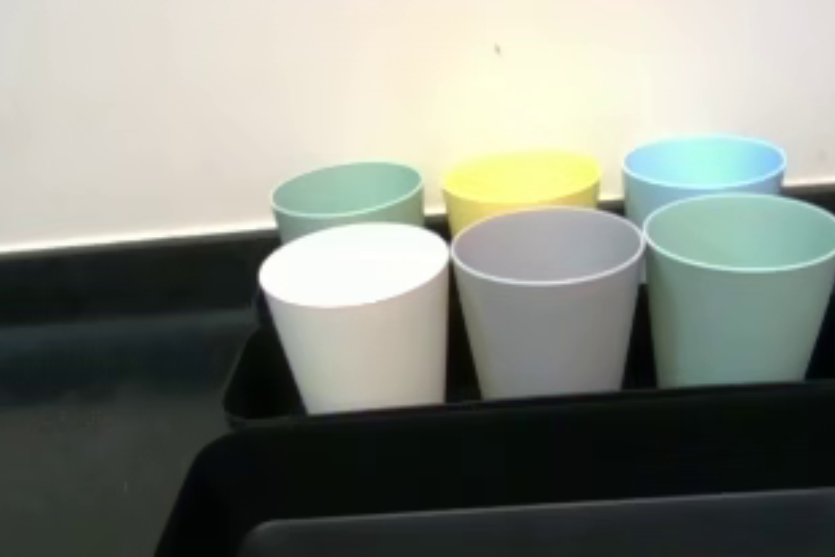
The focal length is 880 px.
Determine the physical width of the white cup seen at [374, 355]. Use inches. 2.6 inches
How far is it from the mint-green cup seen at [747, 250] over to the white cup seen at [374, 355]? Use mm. 166 millimetres
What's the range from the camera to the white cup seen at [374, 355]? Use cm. 33.3 centimetres
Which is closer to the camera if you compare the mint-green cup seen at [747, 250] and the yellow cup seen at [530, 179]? The mint-green cup
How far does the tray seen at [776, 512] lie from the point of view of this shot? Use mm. 334 millimetres
